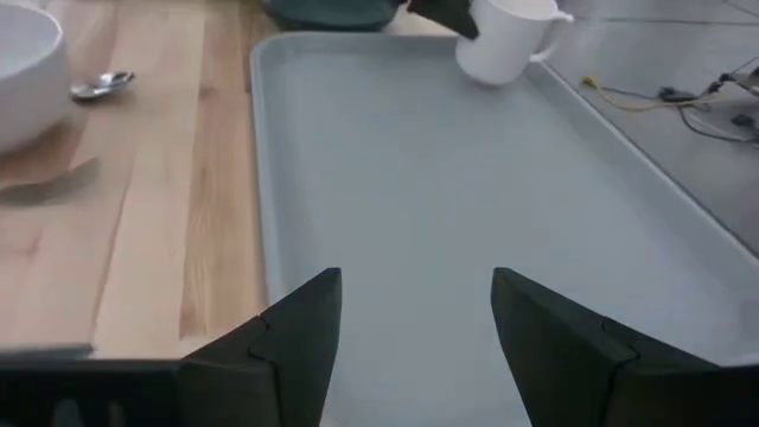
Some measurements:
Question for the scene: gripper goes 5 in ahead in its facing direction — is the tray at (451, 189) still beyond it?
Yes
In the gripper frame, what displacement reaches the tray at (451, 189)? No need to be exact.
Right: 0.05 m, down: 0.04 m, forward: 0.22 m
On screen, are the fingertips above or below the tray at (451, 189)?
Below
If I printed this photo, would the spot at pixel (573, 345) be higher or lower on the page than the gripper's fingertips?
Lower
